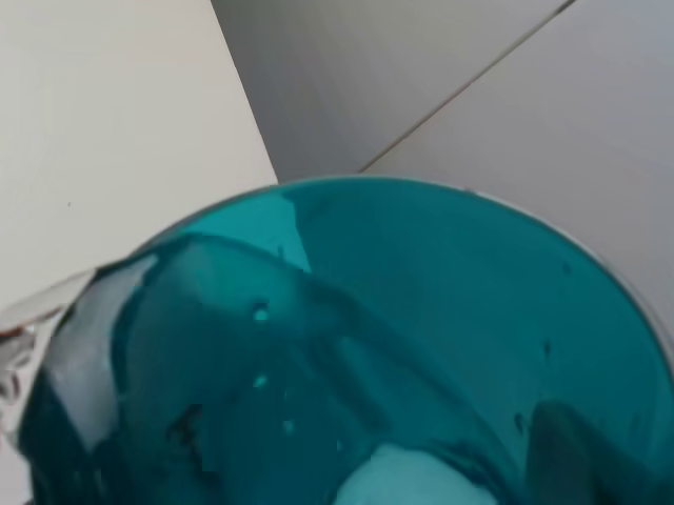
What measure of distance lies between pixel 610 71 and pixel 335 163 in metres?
0.237

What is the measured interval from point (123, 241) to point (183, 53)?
182 mm

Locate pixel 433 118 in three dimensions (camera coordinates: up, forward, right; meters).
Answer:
(0.108, 0.513, 0.075)

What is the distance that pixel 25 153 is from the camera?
0.314 m

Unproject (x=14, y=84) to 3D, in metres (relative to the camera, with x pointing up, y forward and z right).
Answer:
(0.087, 0.332, -0.166)

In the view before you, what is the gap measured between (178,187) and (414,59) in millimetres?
242

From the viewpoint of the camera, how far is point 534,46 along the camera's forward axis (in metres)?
0.460

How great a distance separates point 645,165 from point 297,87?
312 millimetres

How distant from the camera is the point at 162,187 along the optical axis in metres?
0.369

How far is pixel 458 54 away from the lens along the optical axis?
19.56 inches

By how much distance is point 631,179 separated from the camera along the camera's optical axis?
0.425m

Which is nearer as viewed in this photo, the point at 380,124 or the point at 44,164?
the point at 44,164

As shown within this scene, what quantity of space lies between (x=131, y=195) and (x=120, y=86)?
0.266 ft

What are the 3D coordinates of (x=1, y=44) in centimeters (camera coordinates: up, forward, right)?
(11.0, 33.9, -17.7)

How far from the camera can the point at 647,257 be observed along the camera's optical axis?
420 mm

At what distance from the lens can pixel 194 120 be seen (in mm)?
421

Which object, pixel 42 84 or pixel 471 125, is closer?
pixel 42 84

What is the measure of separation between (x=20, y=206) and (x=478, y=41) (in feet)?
1.128

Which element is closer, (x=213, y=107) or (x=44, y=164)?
(x=44, y=164)

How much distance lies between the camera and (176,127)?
1.324 feet

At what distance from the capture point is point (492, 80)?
480 millimetres
